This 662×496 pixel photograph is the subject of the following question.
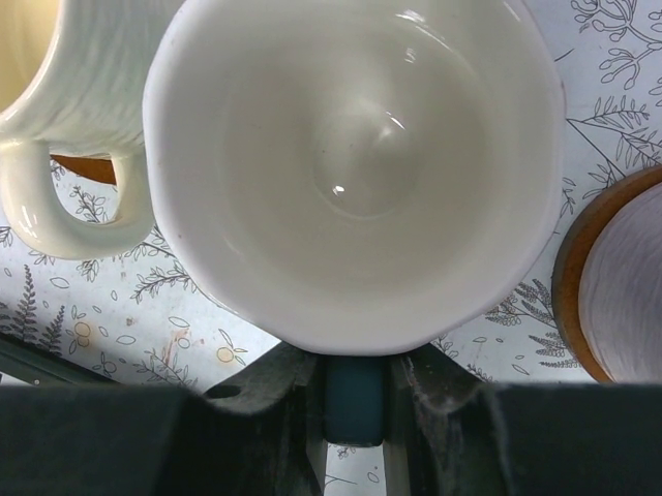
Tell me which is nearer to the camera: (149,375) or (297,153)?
(297,153)

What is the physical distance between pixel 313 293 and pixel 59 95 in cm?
9.4

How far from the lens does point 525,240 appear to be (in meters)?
0.086

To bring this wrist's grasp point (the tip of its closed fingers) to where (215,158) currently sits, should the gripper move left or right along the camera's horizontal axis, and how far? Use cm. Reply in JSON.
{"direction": "left", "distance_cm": 3.2}

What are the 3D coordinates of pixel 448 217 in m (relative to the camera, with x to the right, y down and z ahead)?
(0.027, -0.007, 0.099)

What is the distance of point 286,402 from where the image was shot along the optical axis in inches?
2.66

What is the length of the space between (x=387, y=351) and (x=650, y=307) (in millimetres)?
96

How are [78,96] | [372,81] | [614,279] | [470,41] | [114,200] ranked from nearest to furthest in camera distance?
[470,41]
[372,81]
[78,96]
[614,279]
[114,200]

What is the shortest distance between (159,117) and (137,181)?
4.58 inches

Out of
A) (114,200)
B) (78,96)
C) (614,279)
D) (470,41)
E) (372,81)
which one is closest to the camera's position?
(470,41)

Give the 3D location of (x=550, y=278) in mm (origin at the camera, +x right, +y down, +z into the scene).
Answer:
(100, 14, 197)

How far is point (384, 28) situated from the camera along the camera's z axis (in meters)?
0.091

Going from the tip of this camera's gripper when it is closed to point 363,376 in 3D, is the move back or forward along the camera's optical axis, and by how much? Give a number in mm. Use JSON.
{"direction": "back", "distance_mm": 50}

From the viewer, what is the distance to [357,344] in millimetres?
91

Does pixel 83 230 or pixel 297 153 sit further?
pixel 83 230

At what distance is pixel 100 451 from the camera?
32 millimetres

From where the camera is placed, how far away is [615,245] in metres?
0.161

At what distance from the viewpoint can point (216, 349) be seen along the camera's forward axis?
23.0cm

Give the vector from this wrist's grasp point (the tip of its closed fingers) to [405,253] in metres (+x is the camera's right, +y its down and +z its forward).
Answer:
(0.009, -0.019, -0.047)

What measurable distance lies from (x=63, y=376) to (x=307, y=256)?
0.182 m

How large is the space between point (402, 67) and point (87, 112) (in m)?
0.099

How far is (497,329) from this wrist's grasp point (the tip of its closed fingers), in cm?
9.1

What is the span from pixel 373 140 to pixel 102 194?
0.541 feet

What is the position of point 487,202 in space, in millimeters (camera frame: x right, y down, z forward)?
(32, -9, 91)

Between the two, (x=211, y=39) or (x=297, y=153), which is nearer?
(x=211, y=39)

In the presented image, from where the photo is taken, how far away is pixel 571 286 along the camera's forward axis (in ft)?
0.612

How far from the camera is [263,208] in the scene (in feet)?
0.337
